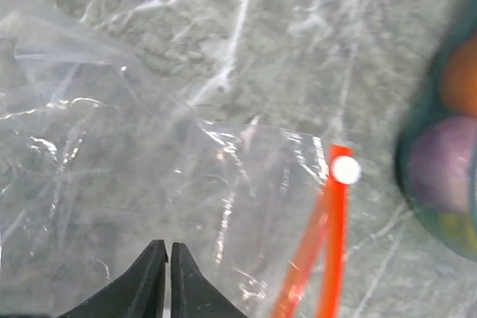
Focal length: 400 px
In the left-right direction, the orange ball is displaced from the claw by 23.7 centimetres right.
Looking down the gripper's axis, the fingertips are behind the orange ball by 20.8 centimetres.
